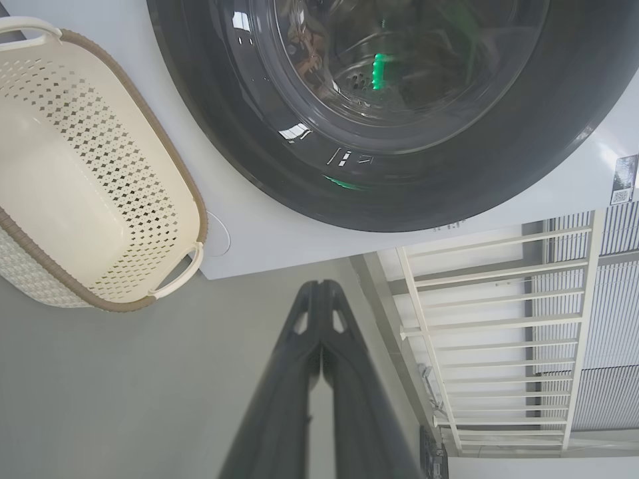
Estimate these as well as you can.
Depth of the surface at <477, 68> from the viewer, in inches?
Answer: approx. 12.9 in
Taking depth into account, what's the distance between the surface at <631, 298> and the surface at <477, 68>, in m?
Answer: approx. 1.756 m
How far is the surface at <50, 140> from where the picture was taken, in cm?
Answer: approx. 41.9 cm
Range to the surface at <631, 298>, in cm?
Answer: approx. 143.2 cm
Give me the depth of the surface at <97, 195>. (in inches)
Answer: approx. 18.6 in
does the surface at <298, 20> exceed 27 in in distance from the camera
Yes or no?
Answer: no
